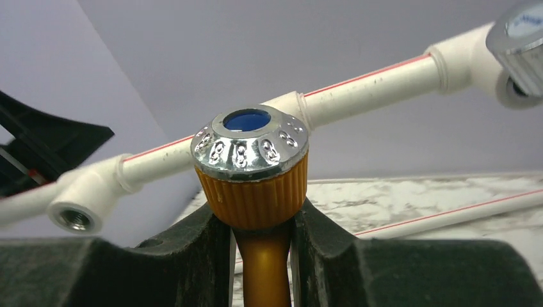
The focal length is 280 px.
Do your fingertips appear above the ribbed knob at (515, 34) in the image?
no
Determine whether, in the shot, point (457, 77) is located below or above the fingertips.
above
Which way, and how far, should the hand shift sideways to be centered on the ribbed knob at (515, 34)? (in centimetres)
right by 9.8
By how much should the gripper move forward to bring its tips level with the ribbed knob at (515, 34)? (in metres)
0.022
